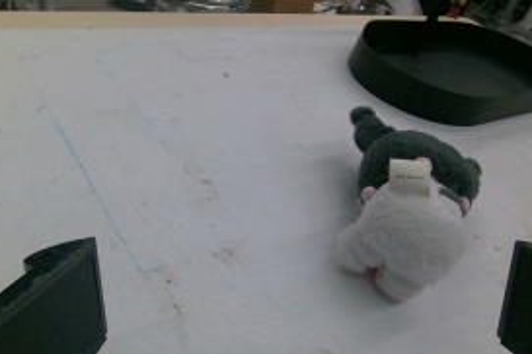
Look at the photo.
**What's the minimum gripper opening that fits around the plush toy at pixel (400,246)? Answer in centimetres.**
Around 5.9 centimetres, I'd say.

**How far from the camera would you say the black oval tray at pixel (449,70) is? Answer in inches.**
18.9 inches or so.

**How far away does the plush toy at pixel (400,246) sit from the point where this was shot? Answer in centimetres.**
About 18.7 centimetres from the camera.

